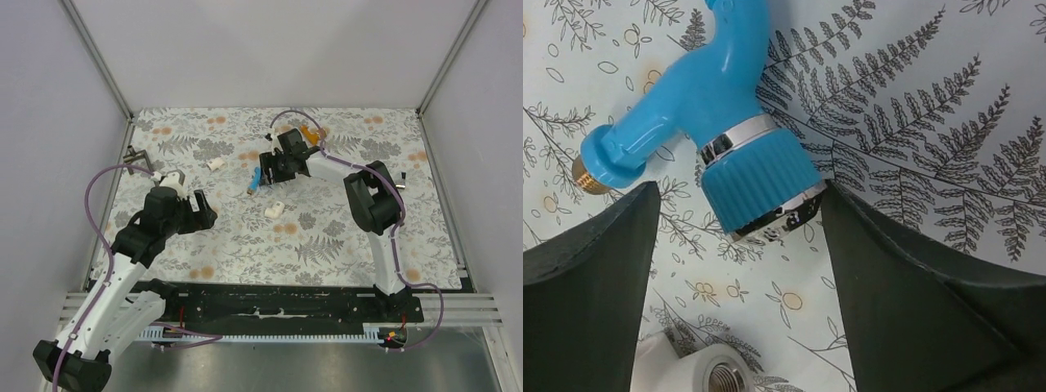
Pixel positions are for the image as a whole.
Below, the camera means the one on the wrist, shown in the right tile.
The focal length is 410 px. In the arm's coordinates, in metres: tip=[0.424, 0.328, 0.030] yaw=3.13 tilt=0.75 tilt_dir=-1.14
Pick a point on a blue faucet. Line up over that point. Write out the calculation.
Blue faucet: at (717, 123)
Where the gripper would land: (739, 192)
Error right in the image: about -0.001 m
Error up in the image: about 0.027 m
Image right, in the arm's axes = (cos(yaw), sin(yaw)) = (cos(3.13), sin(3.13)) = (-1.000, 0.012)
Image up, in the arm's axes = (-sin(yaw), cos(yaw)) = (-0.012, -1.000)
Move = error right * image right + error up * image up = -0.001 * (-1.000, 0.012) + 0.027 * (-0.012, -1.000) = (0.001, -0.027) m
New position = tip + move = (0.424, 0.328) + (0.001, -0.027) = (0.425, 0.301) m
Length of the move = sqrt(0.001^2 + (-0.027)^2) = 0.027 m
Lined up before the move (within 0.02 m)? 0.027 >= 0.02, so no
